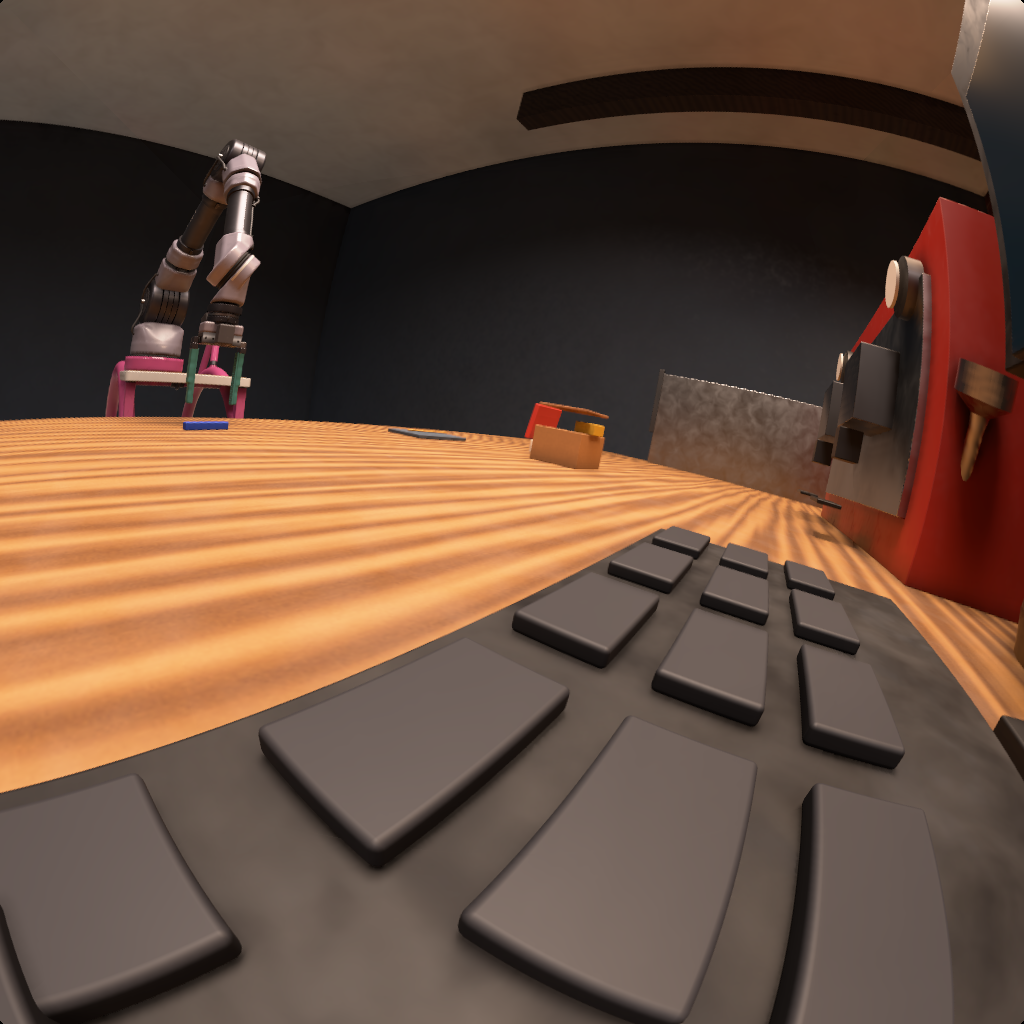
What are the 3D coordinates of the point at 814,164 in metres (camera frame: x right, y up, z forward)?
(2.408, 2.766, 2.062)

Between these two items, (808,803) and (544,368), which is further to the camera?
(544,368)

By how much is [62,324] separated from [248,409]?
275.2cm

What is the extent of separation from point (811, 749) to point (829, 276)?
3.563 metres

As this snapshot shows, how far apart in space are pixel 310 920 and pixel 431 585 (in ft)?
0.574

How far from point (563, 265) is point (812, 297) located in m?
2.100

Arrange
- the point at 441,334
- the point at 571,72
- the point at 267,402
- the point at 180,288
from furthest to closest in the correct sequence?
the point at 267,402, the point at 441,334, the point at 571,72, the point at 180,288

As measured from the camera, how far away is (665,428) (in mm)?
2010

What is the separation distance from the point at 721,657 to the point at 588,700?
2.00 inches

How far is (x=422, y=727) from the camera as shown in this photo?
78 mm

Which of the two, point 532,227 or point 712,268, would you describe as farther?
point 532,227

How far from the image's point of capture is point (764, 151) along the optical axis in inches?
88.98

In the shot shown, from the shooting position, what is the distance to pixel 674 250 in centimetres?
285.7

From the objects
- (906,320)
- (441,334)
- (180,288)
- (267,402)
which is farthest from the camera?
(267,402)

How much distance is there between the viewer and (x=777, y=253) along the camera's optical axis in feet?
7.951

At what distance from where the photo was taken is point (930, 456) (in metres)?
0.379

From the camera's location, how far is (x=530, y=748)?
0.087m

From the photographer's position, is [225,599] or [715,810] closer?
[715,810]

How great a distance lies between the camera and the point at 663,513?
56.7 cm

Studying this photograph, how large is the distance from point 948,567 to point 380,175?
5934 millimetres

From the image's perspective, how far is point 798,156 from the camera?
2.115m

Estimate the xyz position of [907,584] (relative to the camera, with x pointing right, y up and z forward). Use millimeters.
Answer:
(507, -93, 389)

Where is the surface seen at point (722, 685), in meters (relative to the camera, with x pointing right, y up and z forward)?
(0.061, -0.050, 0.109)
